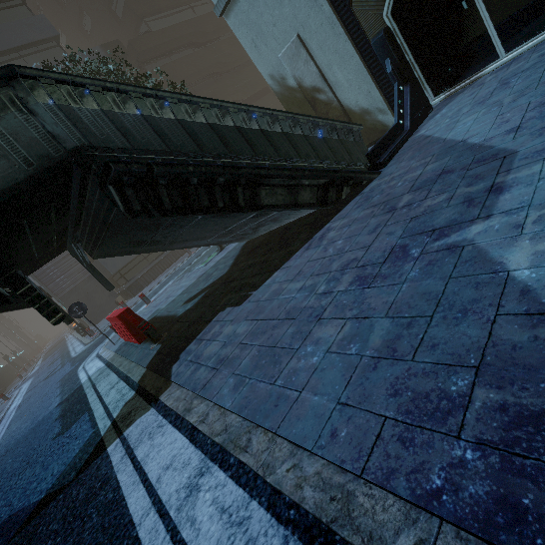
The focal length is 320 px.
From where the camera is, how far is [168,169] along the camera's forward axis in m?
4.02

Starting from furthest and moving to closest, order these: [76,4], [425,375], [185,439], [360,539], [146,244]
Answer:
[76,4]
[146,244]
[185,439]
[425,375]
[360,539]

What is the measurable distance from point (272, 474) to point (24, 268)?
727 centimetres

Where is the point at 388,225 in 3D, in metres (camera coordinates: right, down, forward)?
(1.51, -0.62, 4.09)

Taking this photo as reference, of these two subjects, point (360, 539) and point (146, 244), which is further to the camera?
point (146, 244)

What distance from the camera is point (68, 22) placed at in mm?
32393

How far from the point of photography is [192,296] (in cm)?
879

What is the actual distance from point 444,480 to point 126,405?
512cm

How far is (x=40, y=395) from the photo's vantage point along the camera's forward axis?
1296 centimetres

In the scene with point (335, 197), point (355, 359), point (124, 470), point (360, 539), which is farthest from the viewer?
point (335, 197)

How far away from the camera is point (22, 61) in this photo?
21412mm

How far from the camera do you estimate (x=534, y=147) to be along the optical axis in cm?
325

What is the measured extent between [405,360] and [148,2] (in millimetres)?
36084

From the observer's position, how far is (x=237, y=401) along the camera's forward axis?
10.2ft

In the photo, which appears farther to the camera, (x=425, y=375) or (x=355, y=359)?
(x=355, y=359)

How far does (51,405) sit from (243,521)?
10.1 meters

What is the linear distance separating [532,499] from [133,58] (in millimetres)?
32800

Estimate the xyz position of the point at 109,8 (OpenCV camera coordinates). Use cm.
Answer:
(-1437, -2332, 2805)

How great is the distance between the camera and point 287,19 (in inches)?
360

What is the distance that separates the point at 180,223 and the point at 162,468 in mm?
4089

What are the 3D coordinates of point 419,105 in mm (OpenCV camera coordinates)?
(3617, -4103, 7649)

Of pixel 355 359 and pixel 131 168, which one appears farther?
pixel 131 168

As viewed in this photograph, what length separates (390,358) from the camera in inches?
88.4
